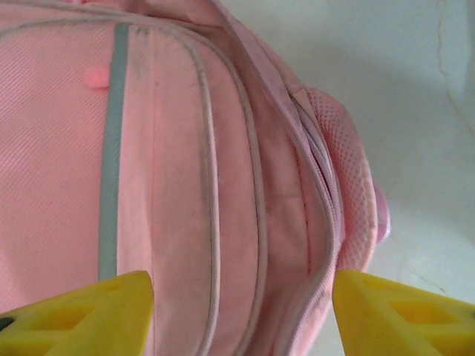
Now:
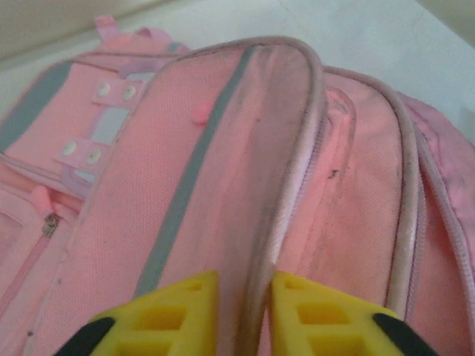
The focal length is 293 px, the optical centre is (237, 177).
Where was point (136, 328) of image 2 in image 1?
on the gripper
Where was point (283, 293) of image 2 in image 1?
on the gripper
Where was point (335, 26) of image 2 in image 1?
out of view
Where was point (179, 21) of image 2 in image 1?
out of view
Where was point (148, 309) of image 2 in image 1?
on the gripper
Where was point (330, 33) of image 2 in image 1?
out of view
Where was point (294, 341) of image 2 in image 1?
on the gripper
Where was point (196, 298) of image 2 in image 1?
on the gripper
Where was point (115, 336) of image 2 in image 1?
on the gripper
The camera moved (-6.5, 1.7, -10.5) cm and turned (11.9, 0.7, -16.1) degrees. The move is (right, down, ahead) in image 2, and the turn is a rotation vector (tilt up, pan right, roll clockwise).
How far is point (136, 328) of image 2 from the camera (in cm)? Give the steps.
Match in image 1: it moves with the camera, so can't triangulate
Estimated depth ≈ 6.3 cm
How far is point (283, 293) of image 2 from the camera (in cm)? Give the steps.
Match in image 1: it moves with the camera, so can't triangulate
Estimated depth ≈ 7.5 cm
